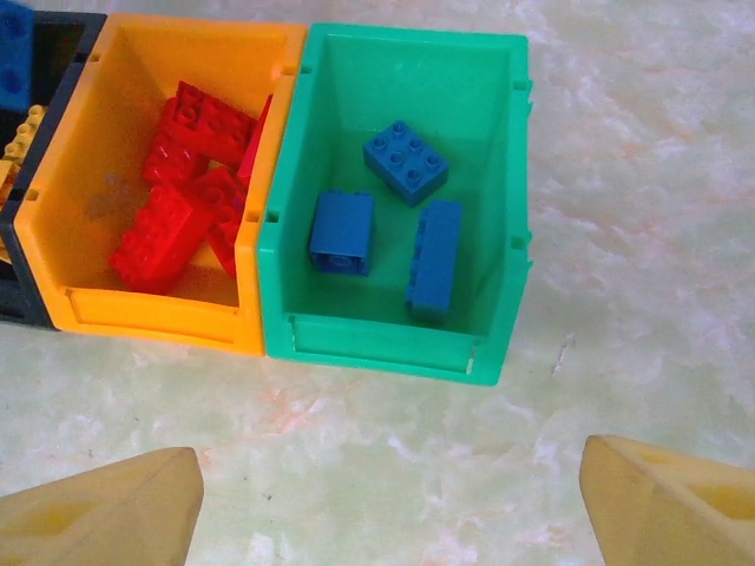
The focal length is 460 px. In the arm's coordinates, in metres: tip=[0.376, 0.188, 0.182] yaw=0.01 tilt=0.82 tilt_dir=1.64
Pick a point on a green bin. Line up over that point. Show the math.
Green bin: pixel (378, 342)
Going straight down, the gripper lands at: (408, 467)
Gap right in the picture ≈ -0.011 m
Gap up in the picture ≈ 0.058 m
Picture right, in the arm's axes = (cos(yaw), sin(yaw)) = (cos(0.01), sin(0.01)) = (1.000, 0.010)
Picture up, in the arm's axes = (-sin(yaw), cos(yaw)) = (-0.010, 1.000)
Move = gap right × picture right + gap up × picture up = -0.011 × (1.000, 0.010) + 0.058 × (-0.010, 1.000) = (-0.012, 0.058) m
Target = tip + move = (0.376, 0.188) + (-0.012, 0.058) = (0.364, 0.246) m
Length of the move = √((-0.012)² + 0.058²) = 0.059 m
Lined up already (within 0.02 m)? 0.059 ≥ 0.02, so no
